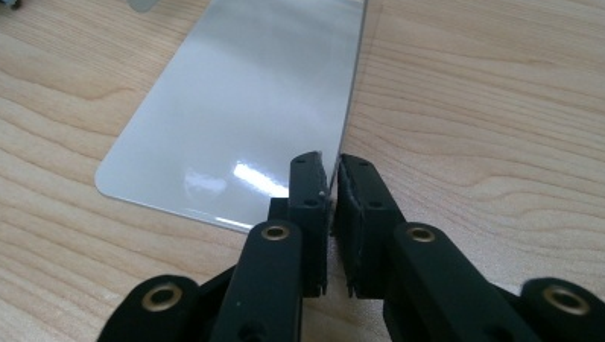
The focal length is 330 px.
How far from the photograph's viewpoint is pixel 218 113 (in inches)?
5.35

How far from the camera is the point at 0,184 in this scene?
0.397 feet

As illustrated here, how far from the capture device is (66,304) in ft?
0.324

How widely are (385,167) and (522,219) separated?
0.048m

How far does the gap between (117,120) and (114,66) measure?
0.113ft

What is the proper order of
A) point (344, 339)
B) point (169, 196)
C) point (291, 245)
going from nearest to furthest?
point (291, 245), point (344, 339), point (169, 196)

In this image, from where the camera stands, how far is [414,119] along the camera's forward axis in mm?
132

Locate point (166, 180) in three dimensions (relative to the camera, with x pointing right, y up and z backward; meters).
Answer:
(-0.050, -0.003, -0.120)

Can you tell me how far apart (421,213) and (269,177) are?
54 mm

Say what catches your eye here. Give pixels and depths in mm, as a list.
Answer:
- plate [239, 104]: 138 mm

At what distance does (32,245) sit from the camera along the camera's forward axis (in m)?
0.109

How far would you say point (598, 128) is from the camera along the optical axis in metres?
0.128

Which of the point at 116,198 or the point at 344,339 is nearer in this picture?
the point at 344,339

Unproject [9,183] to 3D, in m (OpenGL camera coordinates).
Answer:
(-0.108, -0.004, -0.121)

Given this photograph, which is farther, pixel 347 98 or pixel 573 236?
pixel 347 98

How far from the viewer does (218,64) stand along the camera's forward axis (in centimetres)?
15.1

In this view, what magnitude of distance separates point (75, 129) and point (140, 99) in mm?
28

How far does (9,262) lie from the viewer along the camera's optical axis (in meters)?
0.106
